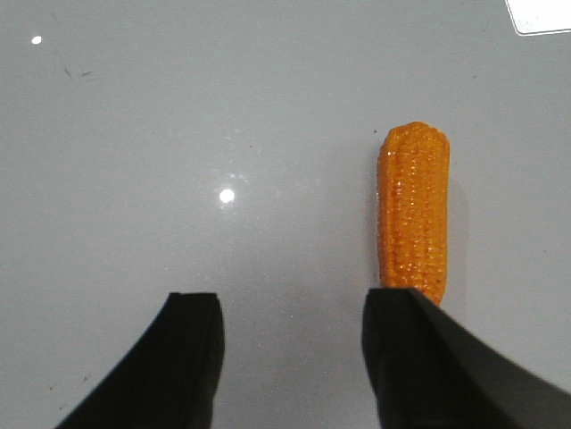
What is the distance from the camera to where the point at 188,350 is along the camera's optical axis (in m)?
0.088

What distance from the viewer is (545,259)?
0.936 ft

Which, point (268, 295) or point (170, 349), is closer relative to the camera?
point (170, 349)

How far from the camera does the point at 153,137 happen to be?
0.378m

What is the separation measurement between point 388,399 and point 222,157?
0.289 meters

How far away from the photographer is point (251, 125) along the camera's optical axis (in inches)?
14.58

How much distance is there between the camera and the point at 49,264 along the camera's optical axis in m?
0.333

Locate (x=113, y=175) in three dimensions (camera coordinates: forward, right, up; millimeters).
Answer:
(364, -139, 24)

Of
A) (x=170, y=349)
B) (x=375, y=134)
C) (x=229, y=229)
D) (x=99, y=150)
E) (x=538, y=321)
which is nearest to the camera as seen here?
(x=170, y=349)

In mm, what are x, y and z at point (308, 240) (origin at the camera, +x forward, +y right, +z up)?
(313, 18, -26)

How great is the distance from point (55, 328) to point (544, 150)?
37.0cm

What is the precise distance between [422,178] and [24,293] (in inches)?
11.50

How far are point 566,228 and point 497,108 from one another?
106mm

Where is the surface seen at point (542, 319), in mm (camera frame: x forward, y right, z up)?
(269, 158, -70)

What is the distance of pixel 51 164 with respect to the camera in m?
0.379

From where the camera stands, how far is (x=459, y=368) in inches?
3.13

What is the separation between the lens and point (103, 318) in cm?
30.7

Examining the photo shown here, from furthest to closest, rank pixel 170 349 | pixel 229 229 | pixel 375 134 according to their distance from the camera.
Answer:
pixel 375 134, pixel 229 229, pixel 170 349

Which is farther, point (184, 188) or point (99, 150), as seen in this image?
point (99, 150)

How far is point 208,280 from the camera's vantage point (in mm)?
309

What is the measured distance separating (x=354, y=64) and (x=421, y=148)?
0.135 m

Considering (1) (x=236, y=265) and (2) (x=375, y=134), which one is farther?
(2) (x=375, y=134)

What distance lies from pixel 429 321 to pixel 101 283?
0.280 meters
